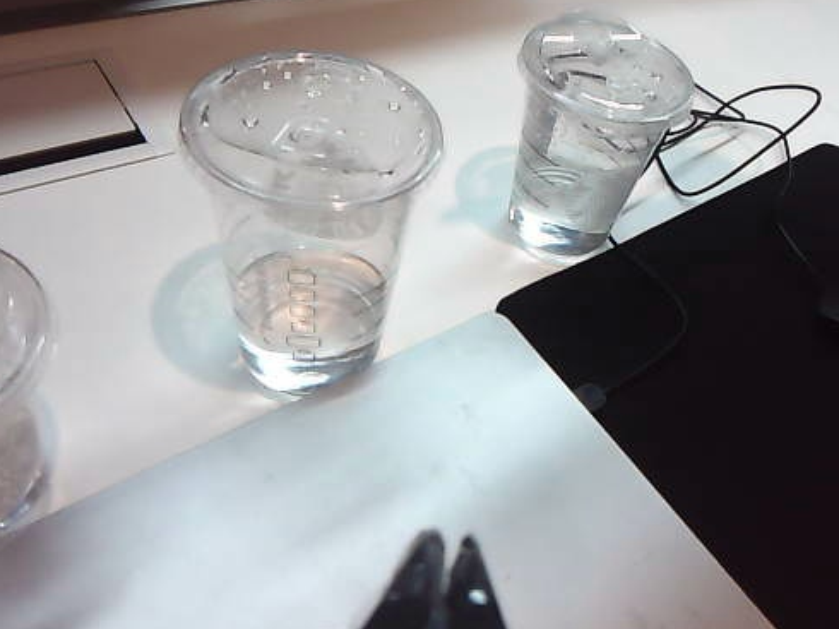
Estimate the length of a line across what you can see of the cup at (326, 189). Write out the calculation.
Actual size ≈ 15.1 cm
Edges: (287, 52), (374, 356)
Apparent size = √((374 - 287)² + (356 - 52)²) = 316 px
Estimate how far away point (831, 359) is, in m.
0.468
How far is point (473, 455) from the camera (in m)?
0.357
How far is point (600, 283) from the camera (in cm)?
47.5
